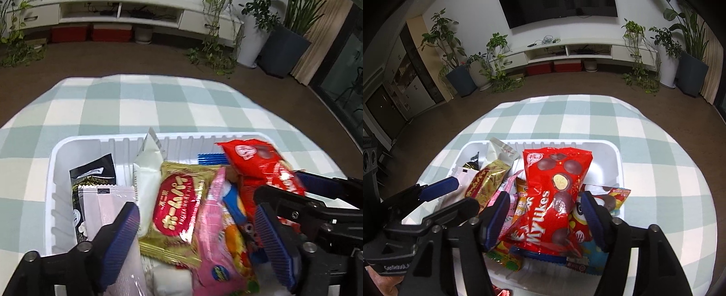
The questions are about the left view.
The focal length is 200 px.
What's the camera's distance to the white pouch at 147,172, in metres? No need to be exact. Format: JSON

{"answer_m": 0.18}

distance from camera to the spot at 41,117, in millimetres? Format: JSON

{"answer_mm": 229}

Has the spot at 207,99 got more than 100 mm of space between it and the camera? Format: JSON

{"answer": true}

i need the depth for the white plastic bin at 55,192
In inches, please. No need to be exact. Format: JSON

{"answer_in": 6}

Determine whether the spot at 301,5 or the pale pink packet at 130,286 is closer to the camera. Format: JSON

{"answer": "pale pink packet at 130,286"}

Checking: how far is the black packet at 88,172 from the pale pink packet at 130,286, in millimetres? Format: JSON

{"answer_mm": 110}

